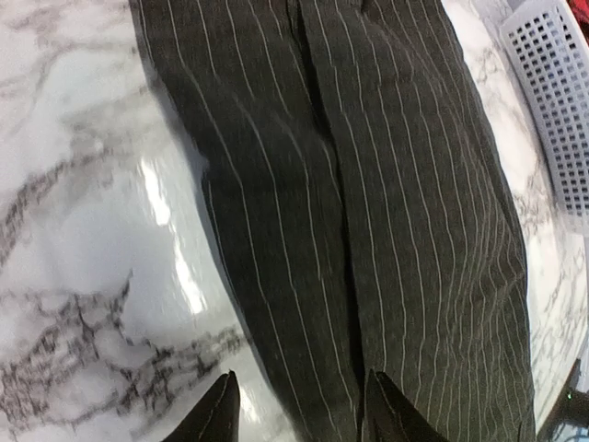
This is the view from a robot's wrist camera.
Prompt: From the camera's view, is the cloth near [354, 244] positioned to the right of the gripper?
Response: yes

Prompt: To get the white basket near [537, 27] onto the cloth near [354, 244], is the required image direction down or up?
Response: down

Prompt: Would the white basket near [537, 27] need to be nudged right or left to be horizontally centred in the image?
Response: left

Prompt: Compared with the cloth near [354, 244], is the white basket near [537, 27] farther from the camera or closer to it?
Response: farther

